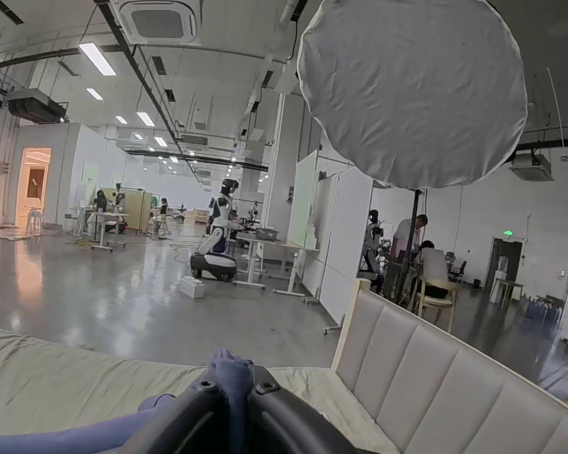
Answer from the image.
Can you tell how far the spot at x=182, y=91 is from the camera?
roughly 651 cm
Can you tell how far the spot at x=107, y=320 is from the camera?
roughly 188 cm
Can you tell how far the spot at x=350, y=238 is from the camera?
roughly 284 cm
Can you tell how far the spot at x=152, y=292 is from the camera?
roughly 281 cm
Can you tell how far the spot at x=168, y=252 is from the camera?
roughly 525 cm
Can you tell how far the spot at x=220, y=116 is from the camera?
roughly 738 cm
